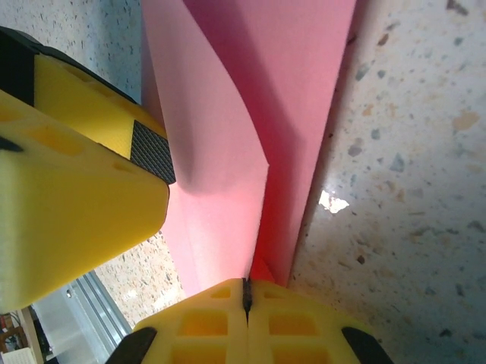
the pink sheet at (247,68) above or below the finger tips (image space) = above
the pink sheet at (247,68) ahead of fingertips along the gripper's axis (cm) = 2.0
